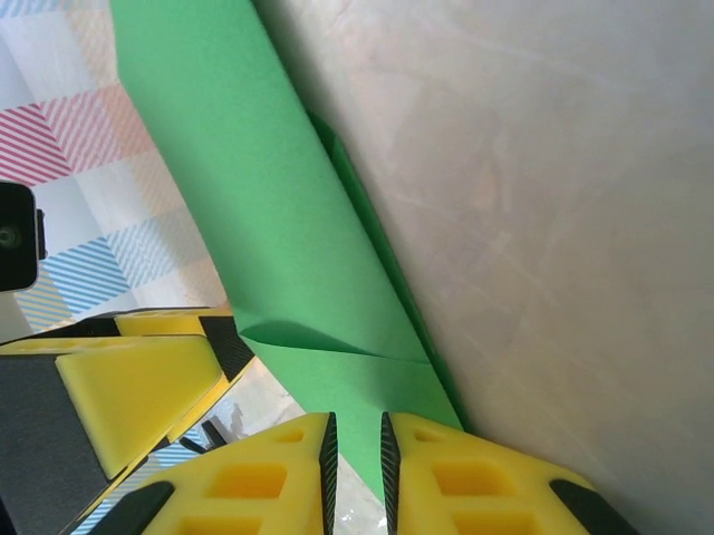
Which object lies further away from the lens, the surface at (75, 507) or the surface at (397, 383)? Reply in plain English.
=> Of the surface at (75, 507) and the surface at (397, 383), the one with the larger depth is the surface at (75, 507).
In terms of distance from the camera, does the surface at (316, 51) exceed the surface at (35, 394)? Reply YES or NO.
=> NO
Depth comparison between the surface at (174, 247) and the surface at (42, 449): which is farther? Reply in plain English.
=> Seen from the camera, of the surface at (174, 247) and the surface at (42, 449) the further one is the surface at (174, 247).
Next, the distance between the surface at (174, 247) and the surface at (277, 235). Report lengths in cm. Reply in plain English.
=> The surface at (174, 247) and the surface at (277, 235) are 14.8 cm apart.
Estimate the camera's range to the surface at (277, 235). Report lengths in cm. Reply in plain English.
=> The distance between the lens and the surface at (277, 235) is 10.3 cm.
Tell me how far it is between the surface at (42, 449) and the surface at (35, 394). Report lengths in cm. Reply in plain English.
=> Measured point to point, the surface at (42, 449) and the surface at (35, 394) are 1.5 cm apart.
